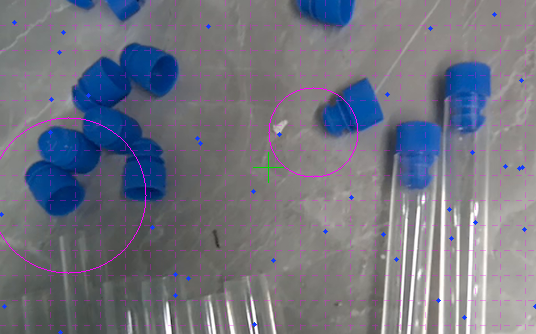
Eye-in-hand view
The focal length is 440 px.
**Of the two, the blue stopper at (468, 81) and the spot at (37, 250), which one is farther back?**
The spot at (37, 250)

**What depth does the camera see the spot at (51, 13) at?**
~21.7 cm

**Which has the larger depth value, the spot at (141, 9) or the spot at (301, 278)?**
The spot at (141, 9)

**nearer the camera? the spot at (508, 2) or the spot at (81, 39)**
The spot at (508, 2)

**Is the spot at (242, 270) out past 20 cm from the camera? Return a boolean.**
False

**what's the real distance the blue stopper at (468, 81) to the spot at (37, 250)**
~18.0 cm

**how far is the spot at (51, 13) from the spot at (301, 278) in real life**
~15.7 cm

